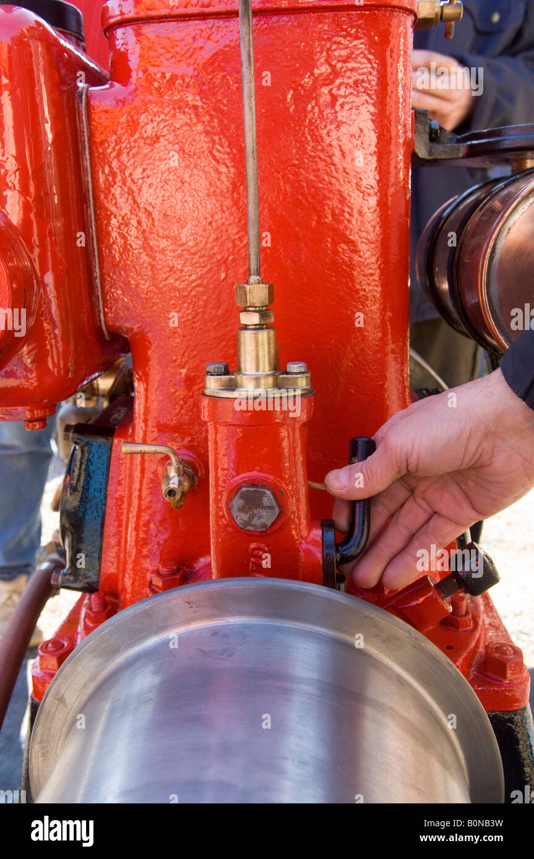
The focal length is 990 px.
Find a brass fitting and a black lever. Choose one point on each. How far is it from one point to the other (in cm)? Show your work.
Brass fitting: pixel (172, 473), depth ≈ 77.9 cm
Black lever: pixel (356, 508), depth ≈ 77.2 cm
Gap in the image plane ≈ 14.6 cm
Depth gap = 77.9 - 77.2 = 0.7 cm
Distance = √(gap in the image plane² + depth gap²) = √(14.6² + 0.7²) = 14.6 cm
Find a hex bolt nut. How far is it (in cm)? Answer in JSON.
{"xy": [255, 508], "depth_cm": 72.6}
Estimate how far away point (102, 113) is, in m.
0.775
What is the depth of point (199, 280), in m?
0.797
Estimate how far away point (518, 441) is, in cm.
77.8
